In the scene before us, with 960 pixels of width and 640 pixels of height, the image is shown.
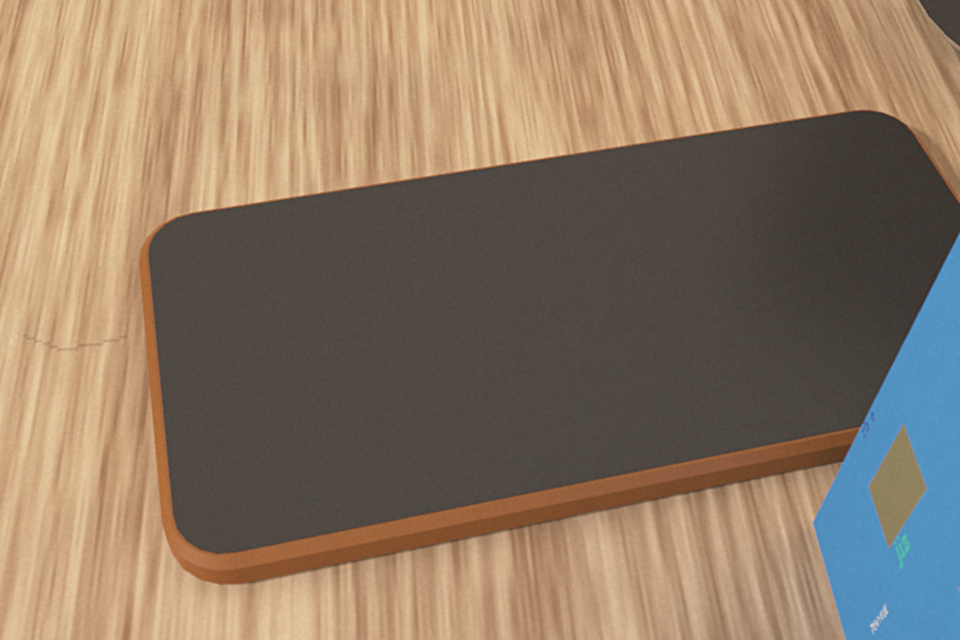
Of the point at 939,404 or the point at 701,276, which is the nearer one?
the point at 939,404

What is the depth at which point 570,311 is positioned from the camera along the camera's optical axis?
211mm

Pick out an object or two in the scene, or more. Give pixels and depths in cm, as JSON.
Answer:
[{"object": "phone", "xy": [529, 337], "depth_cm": 20.8}]

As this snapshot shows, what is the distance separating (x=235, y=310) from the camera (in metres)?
0.210

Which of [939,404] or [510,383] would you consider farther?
[510,383]

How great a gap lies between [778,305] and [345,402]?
79mm

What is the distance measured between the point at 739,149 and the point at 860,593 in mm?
97

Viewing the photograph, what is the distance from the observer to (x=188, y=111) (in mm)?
253

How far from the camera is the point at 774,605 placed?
0.187 m

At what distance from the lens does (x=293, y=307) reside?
0.691ft

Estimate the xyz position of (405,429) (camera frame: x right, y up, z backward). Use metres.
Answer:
(-0.012, -0.018, -0.195)

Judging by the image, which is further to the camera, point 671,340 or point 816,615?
point 671,340

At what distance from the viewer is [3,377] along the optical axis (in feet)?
0.689

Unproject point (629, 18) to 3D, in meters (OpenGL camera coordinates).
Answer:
(0.034, 0.070, -0.275)

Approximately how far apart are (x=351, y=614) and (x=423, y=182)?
8.6 cm

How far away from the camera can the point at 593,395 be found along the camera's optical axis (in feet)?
0.658

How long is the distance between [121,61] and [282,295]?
8.4cm

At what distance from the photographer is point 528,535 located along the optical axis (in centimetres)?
19.3
